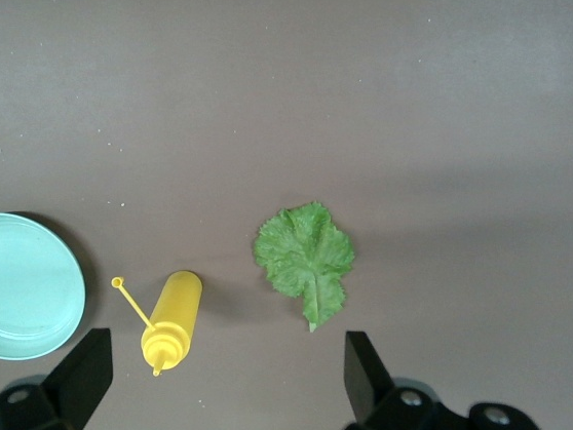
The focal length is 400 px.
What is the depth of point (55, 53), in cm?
46.8
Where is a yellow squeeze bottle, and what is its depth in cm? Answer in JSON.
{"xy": [169, 326], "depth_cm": 38.3}
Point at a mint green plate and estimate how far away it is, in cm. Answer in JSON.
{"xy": [5, 283], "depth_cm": 51.8}
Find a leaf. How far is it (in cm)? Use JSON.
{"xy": [304, 255], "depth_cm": 50.0}
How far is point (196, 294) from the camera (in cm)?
48.1
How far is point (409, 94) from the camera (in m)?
0.473
